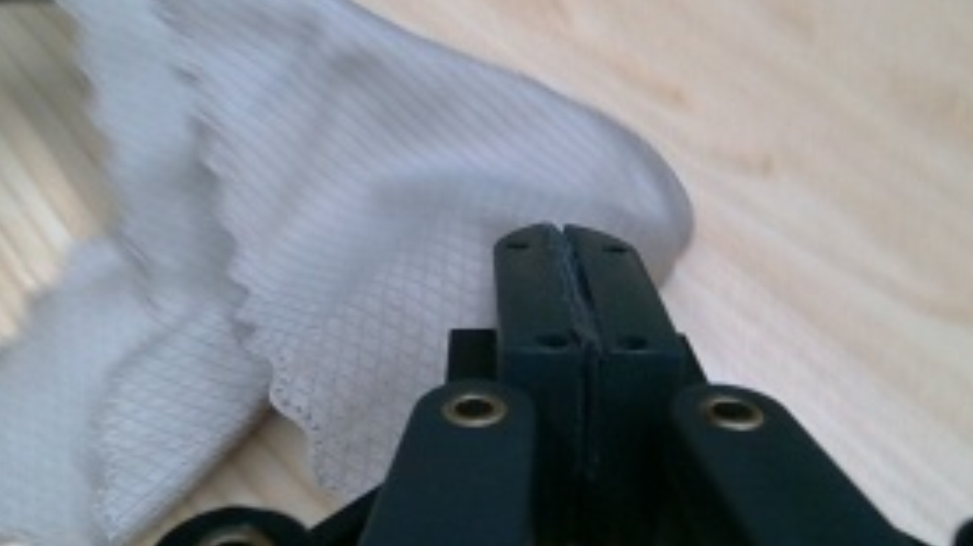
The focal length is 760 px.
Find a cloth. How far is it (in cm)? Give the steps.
Pixel: (334, 155)
Edges: (166, 510), (389, 27)
Size in the image = √((389 - 166)² + (510 - 27)²) = 532 px
Real size ≈ 10.6 cm
Depth = focal length × real size / size in the image = 760 × 10.6 / 532 = 15.1 cm
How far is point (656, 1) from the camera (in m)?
0.25
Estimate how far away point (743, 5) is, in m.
0.25
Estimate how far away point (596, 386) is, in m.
0.08
